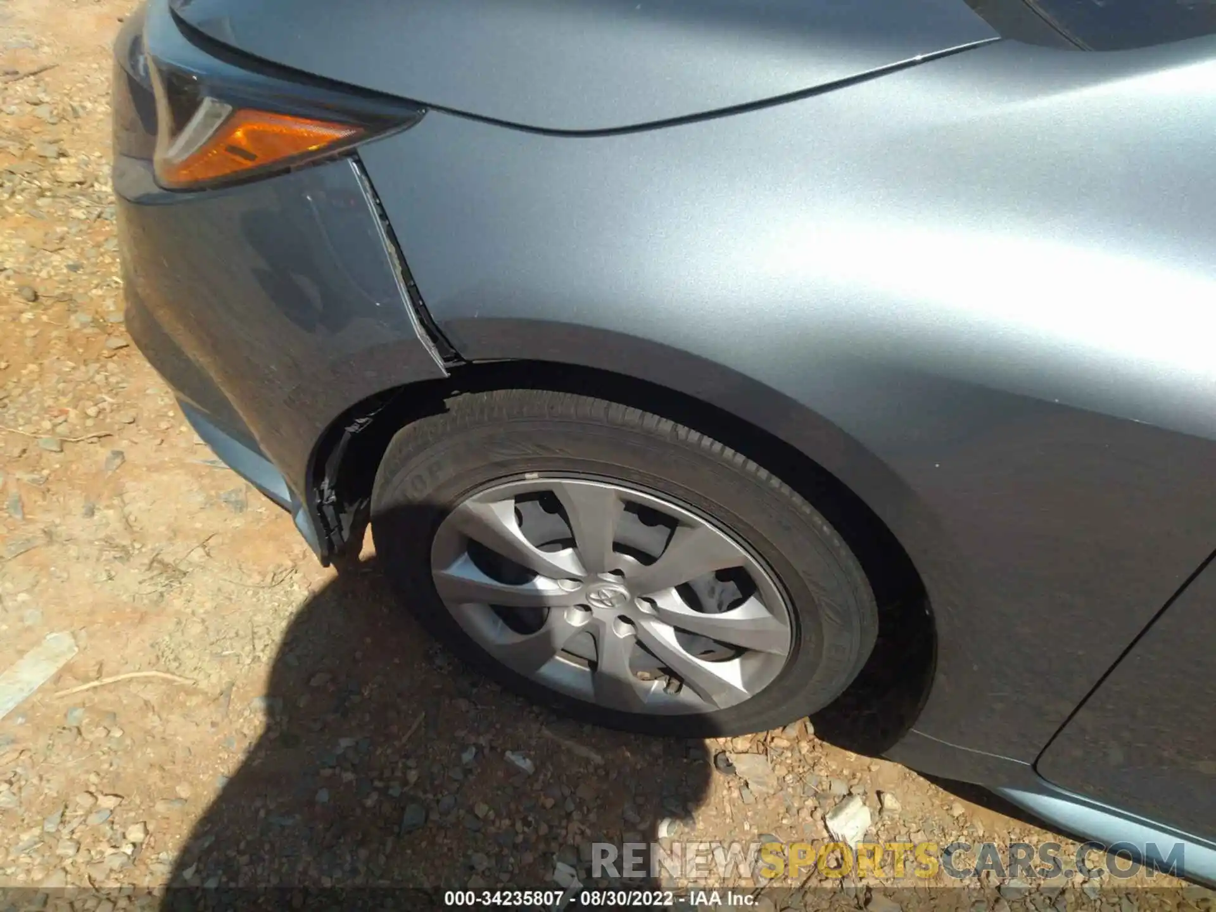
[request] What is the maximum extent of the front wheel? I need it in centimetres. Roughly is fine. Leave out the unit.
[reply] 60
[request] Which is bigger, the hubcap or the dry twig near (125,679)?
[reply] hubcap
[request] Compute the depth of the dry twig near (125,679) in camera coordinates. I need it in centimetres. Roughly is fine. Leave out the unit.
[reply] 148
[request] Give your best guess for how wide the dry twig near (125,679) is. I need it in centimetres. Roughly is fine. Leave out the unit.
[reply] 1
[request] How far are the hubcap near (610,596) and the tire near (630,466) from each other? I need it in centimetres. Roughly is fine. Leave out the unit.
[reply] 23
